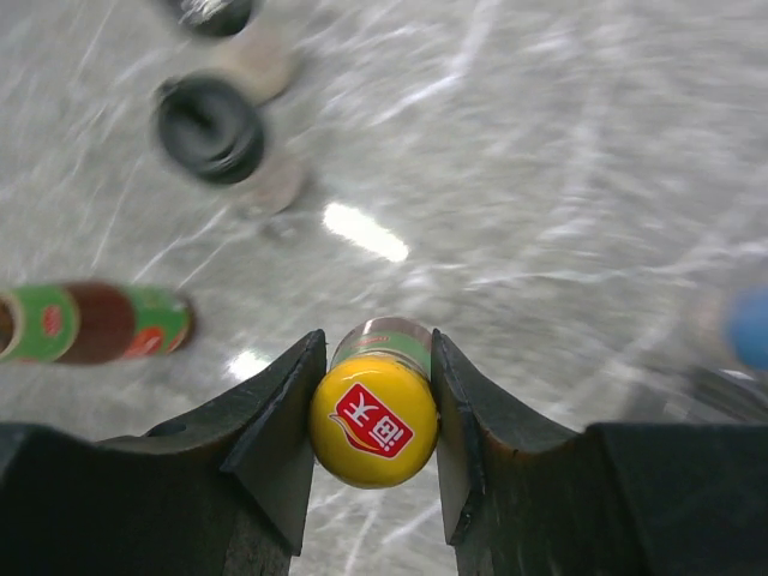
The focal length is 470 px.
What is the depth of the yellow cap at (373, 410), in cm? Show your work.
Real size ≈ 3.3 cm
Edges: (373, 357), (373, 487)
Size in pixels = 487 - 357 = 130 px
Depth = focal length * real size / size in pixels = 470 * 3.3 / 130 = 11.9 cm
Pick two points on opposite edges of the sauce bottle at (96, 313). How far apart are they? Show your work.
Real size ≈ 4.7 cm
Edges: (96, 281), (96, 363)
Size in pixels = 363 - 281 = 82 px
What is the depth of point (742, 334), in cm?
29.0
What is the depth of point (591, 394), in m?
0.35
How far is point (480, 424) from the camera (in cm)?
7.7
